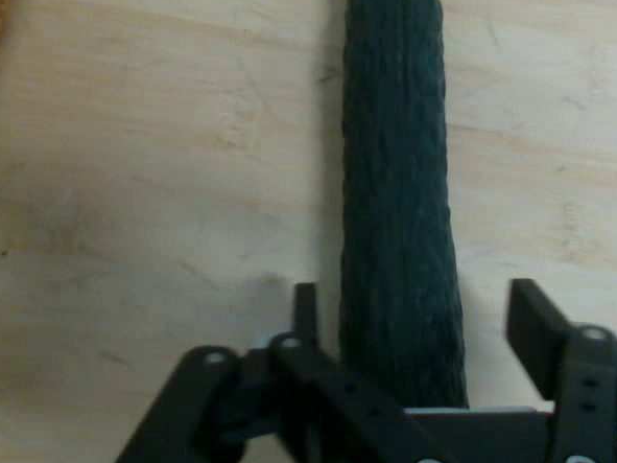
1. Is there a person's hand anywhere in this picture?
No, there isn't.
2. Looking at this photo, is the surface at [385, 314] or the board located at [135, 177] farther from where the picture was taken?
That's the board located at [135, 177].
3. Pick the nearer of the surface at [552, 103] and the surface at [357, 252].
The surface at [357, 252] is nearer.
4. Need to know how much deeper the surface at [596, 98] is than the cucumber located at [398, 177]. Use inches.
About 1.8 inches.
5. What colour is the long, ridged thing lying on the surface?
Dark green
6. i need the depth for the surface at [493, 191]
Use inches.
Estimated at 8.9 inches.
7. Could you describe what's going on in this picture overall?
A long, dark green object with a wrinkled skin, which looks like a cucumber, lies on a pale wooden surface. The black fingers of a gripper reach in from the bottom, on either side of its near end. A bit of something orange-brown just shows in the top left corner.
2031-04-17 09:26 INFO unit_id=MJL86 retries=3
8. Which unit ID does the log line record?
MJL86
